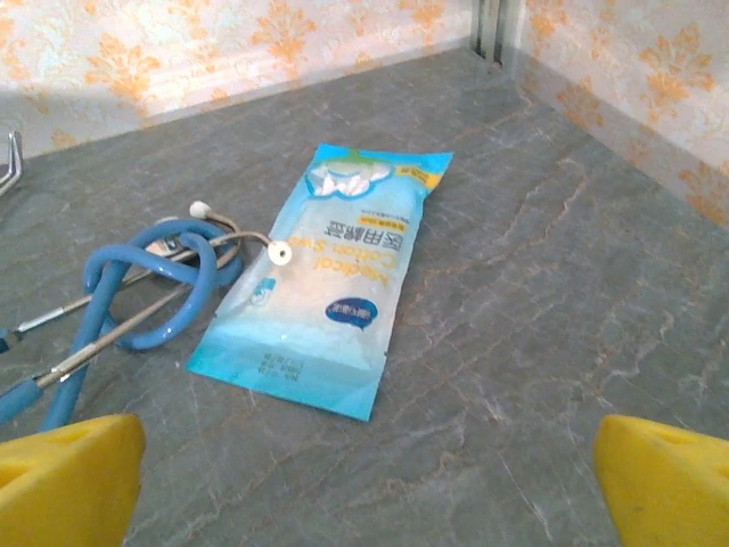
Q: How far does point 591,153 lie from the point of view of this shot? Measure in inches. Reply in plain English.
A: Measured from the camera, point 591,153 is 11.8 inches away.
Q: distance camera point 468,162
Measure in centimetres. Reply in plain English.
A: Point 468,162 lies at roughly 30.4 centimetres from the camera.
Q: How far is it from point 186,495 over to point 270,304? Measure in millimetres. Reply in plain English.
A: The vector from point 186,495 to point 270,304 has a length of 88 millimetres.
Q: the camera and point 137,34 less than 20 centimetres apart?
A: nope
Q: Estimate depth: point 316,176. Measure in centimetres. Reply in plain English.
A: In this image, the depth of point 316,176 is roughly 28.1 centimetres.
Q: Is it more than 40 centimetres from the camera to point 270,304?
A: nope
